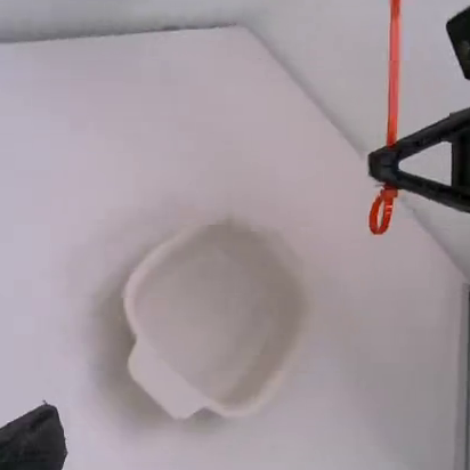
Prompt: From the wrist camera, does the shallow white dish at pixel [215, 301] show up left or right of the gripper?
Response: It's left for the shallow white dish at pixel [215, 301].

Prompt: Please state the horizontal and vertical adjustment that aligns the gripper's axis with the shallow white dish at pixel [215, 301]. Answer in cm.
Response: To line the gripper up with the shallow white dish at pixel [215, 301] in its own frame, it should move 6.1 centimeters left and 14.2 centimeters down.

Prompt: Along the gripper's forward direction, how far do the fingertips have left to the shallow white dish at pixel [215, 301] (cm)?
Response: That'd be 29.2 centimeters.

